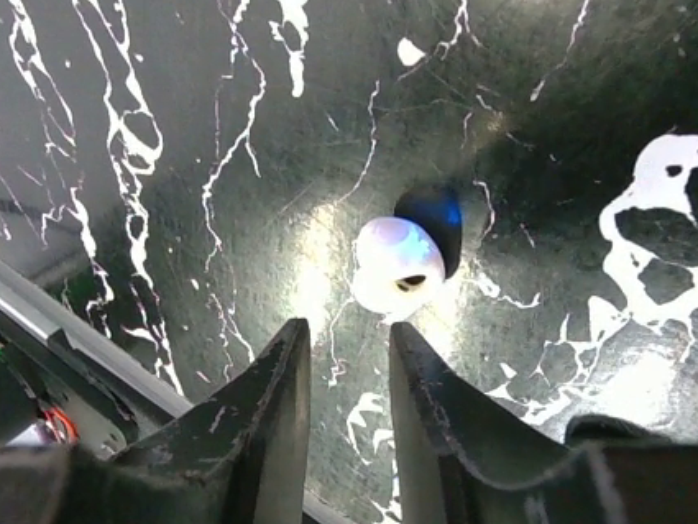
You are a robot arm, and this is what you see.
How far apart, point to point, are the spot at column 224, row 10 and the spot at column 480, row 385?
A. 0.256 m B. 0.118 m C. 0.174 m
B. 0.118 m
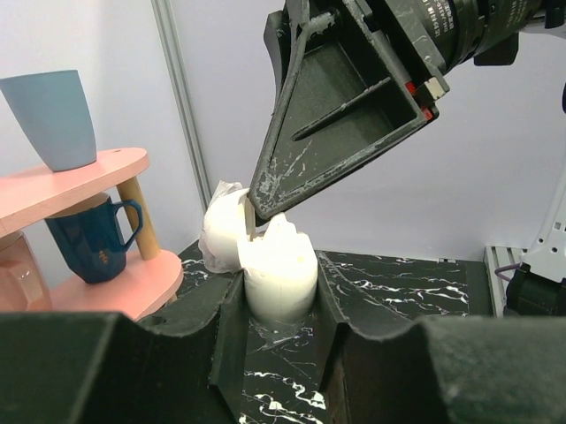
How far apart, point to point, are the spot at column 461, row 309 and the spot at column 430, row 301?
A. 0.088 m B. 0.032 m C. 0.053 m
C. 0.053 m
